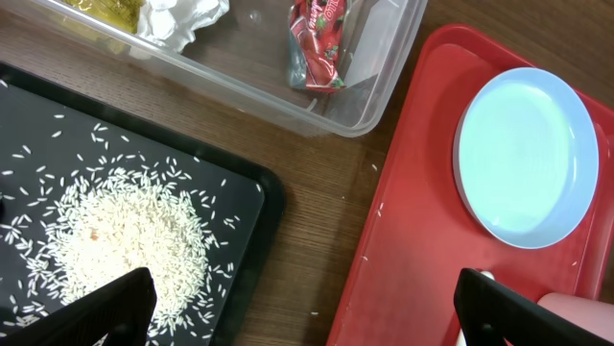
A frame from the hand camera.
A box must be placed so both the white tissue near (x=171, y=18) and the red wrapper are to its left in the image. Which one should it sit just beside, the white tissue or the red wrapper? The red wrapper
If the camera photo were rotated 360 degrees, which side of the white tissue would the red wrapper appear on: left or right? Right
